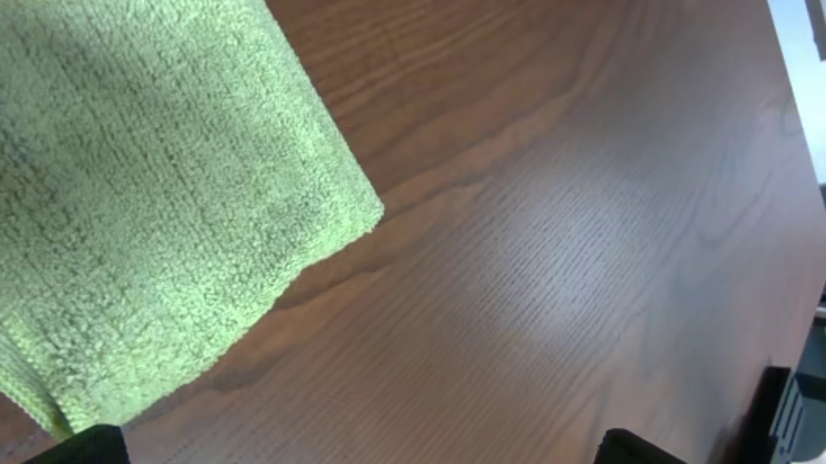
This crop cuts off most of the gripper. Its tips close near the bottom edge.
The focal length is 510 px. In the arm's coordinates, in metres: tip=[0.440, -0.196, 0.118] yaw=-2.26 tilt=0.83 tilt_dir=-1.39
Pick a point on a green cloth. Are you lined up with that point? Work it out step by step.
Green cloth: pixel (112, 184)
Going straight down, the gripper lands at: (166, 395)
Offset right in the picture ≈ -0.031 m
Offset up in the picture ≈ 0.069 m
Picture right, in the arm's axes = (cos(yaw), sin(yaw)) = (cos(-2.26), sin(-2.26)) = (-0.636, -0.772)
Picture up, in the arm's axes = (-sin(yaw), cos(yaw)) = (0.772, -0.636)
Move = offset right × picture right + offset up × picture up = -0.031 × (-0.636, -0.772) + 0.069 × (0.772, -0.636) = (0.073, -0.020) m
New position = tip + move = (0.440, -0.196) + (0.073, -0.020) = (0.513, -0.216) m
Distance to move = √(0.073² + (-0.020)²) = 0.076 m
Lined up (within 0.02 m)? 0.076 ≥ 0.02, so no
